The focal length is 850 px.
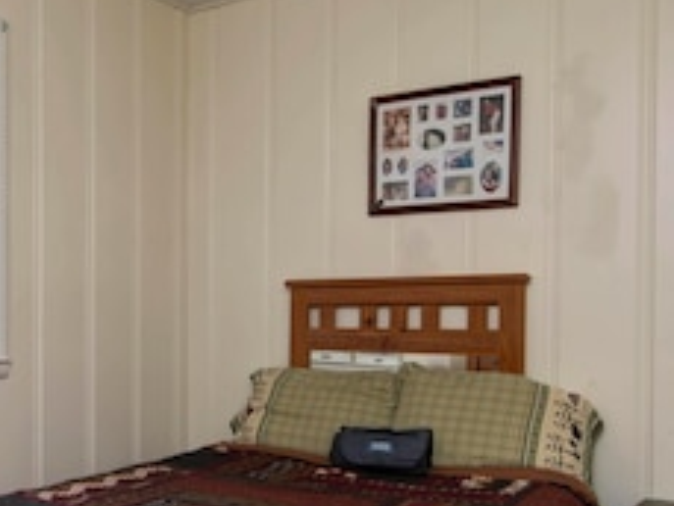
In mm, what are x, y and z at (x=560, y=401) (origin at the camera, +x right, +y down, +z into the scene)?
(747, 528, 3122)

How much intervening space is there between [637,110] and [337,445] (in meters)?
1.56

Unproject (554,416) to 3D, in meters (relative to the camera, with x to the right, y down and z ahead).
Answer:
(0.72, 0.57, 3.07)

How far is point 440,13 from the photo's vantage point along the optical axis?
141 inches

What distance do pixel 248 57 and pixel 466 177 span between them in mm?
1194

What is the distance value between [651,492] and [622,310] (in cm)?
63

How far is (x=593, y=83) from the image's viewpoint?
334 cm

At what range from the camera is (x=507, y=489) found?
271 cm

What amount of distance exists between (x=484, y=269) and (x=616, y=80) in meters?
0.79

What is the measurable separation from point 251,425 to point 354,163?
1185 mm

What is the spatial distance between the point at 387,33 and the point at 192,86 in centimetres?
99

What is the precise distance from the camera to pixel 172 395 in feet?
12.9

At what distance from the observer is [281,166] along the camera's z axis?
3881 millimetres

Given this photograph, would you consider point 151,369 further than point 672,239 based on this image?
Yes

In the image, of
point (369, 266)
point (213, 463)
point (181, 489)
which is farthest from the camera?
point (369, 266)

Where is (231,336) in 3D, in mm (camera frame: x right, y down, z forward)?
(-508, 397, 3933)

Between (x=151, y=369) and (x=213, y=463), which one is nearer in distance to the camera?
(x=213, y=463)

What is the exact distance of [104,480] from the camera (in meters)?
2.60

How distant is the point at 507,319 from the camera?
337 centimetres

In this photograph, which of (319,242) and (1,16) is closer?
(1,16)

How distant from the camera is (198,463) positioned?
3035mm

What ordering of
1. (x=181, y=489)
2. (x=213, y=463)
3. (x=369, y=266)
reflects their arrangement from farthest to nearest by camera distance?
1. (x=369, y=266)
2. (x=213, y=463)
3. (x=181, y=489)

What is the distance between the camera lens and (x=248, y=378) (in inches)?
153
